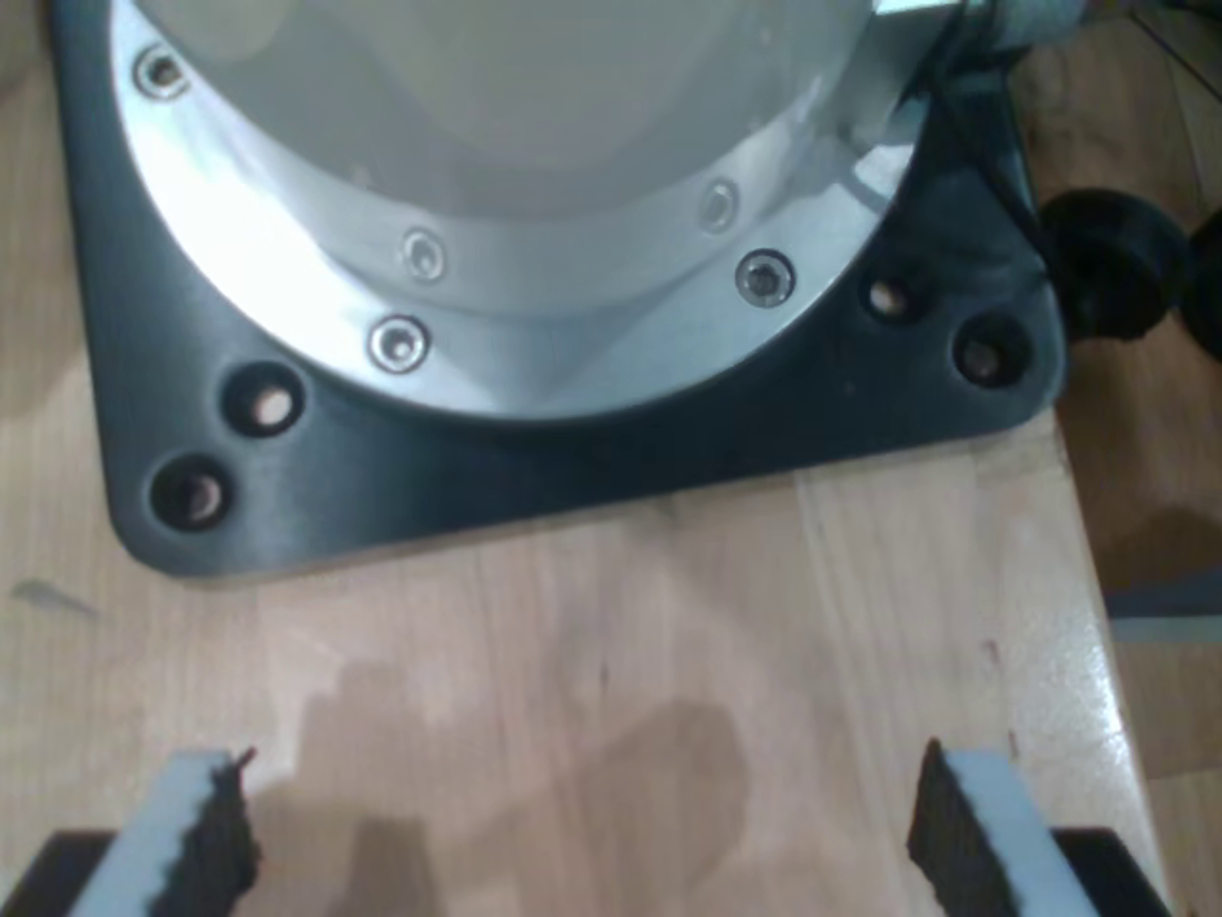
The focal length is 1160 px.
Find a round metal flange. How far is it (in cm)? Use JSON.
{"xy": [554, 348], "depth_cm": 15.2}
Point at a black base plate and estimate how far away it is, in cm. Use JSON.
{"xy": [367, 472], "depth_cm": 17.5}
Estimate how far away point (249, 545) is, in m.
0.17
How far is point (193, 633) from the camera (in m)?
0.18
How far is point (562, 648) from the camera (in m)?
0.18
